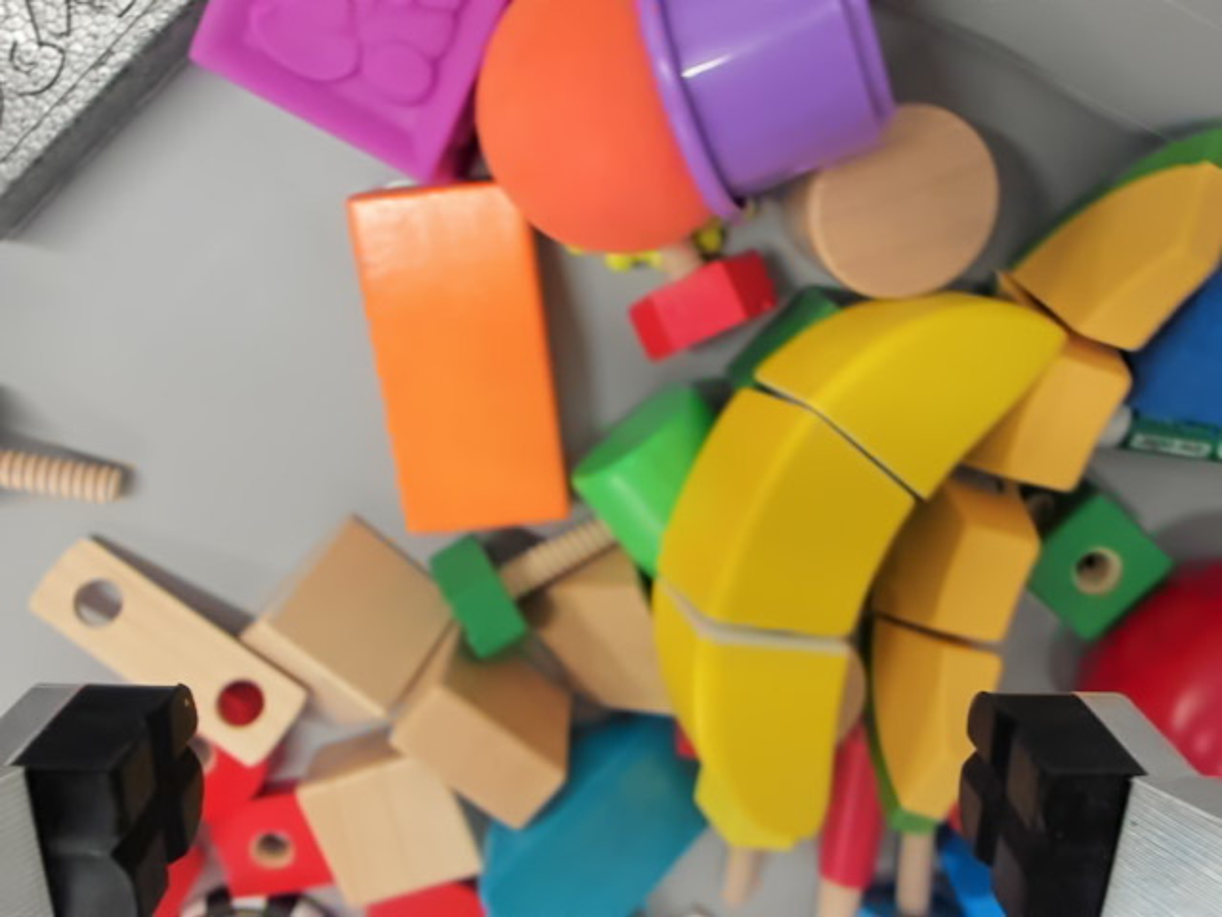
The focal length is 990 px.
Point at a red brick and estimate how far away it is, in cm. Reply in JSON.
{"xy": [705, 308], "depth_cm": 23.6}
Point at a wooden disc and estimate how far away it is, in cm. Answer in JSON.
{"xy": [900, 201], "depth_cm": 21.7}
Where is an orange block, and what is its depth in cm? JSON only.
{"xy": [459, 352], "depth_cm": 25.4}
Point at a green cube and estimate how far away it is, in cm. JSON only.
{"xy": [640, 469], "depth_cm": 24.2}
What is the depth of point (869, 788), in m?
0.29
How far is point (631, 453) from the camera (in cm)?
24.3
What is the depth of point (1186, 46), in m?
0.19
